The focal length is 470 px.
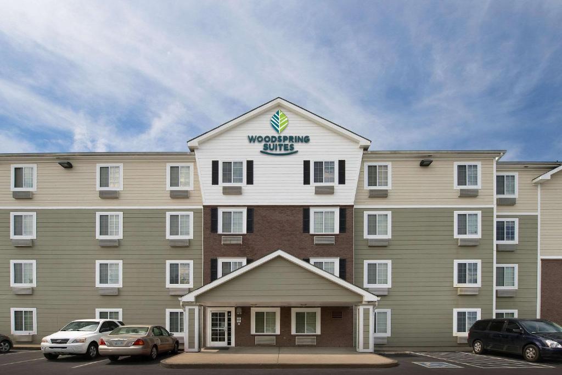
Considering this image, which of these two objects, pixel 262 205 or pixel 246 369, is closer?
pixel 246 369

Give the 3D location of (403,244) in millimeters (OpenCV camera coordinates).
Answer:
(6757, 3128, 26078)

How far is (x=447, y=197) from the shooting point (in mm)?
26250

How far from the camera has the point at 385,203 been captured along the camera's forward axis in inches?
1033

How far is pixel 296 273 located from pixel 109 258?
11.3 metres

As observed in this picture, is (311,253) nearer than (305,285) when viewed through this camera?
No

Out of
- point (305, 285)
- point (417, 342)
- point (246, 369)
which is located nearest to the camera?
point (246, 369)

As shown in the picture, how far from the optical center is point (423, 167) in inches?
1040

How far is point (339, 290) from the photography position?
2138cm

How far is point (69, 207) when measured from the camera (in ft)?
87.2

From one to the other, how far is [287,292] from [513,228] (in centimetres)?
1423

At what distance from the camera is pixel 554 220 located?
87.8 feet

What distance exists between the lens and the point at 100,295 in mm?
26062

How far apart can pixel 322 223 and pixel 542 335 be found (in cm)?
1137

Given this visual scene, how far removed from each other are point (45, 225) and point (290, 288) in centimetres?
1484

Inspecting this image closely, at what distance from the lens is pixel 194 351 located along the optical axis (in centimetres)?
2152

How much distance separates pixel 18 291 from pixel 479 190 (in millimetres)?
26237

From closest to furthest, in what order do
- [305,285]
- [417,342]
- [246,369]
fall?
[246,369]
[305,285]
[417,342]

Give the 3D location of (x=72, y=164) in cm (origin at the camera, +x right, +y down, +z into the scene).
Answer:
(-1187, -131, 2680)

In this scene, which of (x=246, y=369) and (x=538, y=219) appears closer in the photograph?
(x=246, y=369)

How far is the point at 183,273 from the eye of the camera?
2600cm

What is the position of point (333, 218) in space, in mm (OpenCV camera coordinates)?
(2862, 1708, 25734)

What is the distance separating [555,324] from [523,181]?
924 cm
